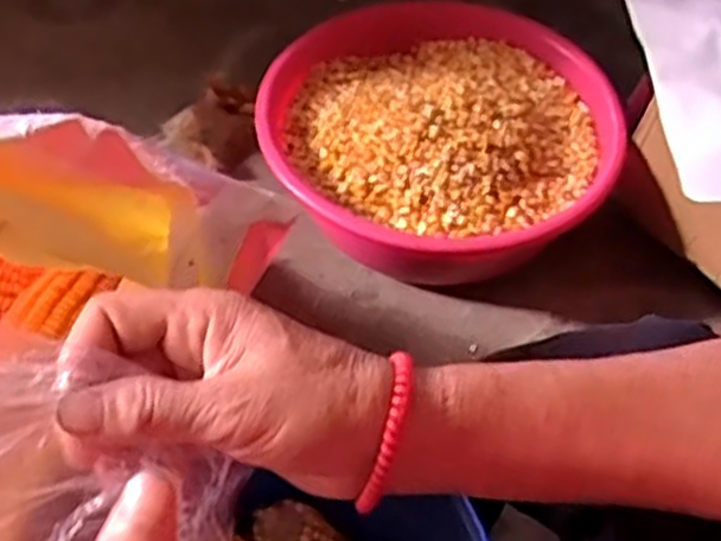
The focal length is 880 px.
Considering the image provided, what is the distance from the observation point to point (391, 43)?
3.378 ft

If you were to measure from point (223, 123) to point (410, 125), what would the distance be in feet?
0.924

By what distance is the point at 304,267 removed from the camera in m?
0.932

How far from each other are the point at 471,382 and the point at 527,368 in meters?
0.026

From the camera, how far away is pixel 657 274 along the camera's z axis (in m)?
0.860

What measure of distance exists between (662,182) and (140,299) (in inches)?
26.06

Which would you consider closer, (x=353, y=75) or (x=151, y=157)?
(x=151, y=157)

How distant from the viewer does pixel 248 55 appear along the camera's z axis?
1.279m

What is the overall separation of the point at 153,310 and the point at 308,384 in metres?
0.063

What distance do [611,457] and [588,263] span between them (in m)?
0.575

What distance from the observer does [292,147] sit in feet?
2.893

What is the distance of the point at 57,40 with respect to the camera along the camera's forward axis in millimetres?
1153

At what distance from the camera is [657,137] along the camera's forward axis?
32.30 inches

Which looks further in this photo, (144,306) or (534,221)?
(534,221)

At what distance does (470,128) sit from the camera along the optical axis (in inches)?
33.91

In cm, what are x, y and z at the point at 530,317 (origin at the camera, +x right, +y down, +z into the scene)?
(17.3, 4.8, 88.7)

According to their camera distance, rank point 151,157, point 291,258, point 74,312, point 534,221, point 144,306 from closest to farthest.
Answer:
point 144,306 → point 151,157 → point 74,312 → point 534,221 → point 291,258

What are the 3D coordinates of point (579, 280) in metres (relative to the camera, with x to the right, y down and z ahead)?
(0.218, 0.010, 0.865)

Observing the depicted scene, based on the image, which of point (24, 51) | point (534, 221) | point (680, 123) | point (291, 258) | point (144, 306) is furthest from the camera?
point (24, 51)

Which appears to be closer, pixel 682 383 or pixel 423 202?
pixel 682 383

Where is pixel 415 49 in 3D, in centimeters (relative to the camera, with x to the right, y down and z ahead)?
(6.5, -25.9, 101.9)

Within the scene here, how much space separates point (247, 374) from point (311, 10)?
3.365ft

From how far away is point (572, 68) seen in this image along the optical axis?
0.950 metres
